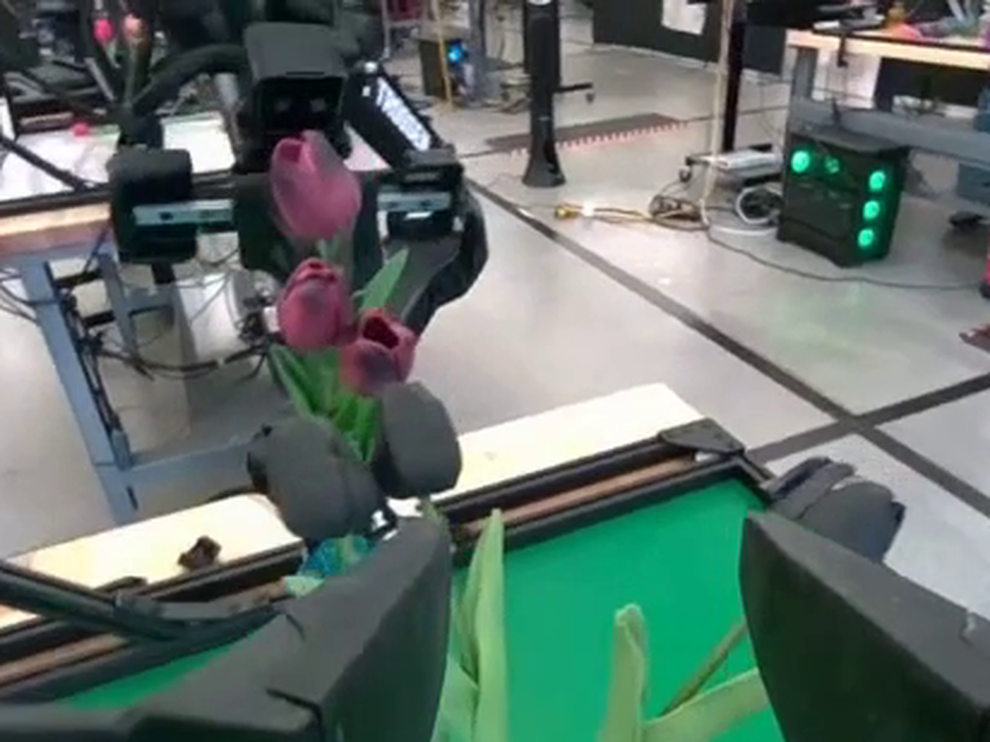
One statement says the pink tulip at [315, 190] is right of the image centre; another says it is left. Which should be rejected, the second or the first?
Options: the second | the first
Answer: the first
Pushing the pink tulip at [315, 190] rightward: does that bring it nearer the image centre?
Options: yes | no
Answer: yes
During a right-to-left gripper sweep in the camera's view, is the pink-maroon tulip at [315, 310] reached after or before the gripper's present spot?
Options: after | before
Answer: after
